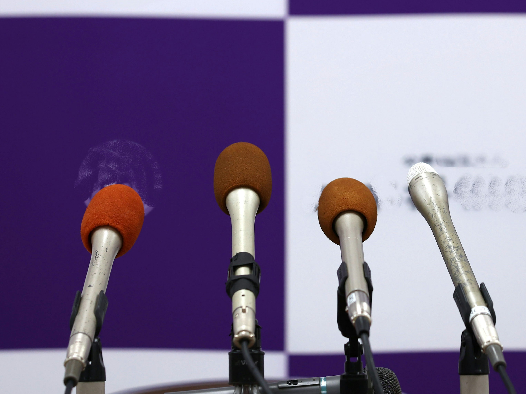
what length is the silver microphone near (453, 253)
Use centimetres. 17
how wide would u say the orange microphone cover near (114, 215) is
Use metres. 0.05
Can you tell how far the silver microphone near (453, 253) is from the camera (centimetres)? 66
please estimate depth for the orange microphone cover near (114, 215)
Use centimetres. 69
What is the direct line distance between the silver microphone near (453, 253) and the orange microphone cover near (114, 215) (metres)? 0.28
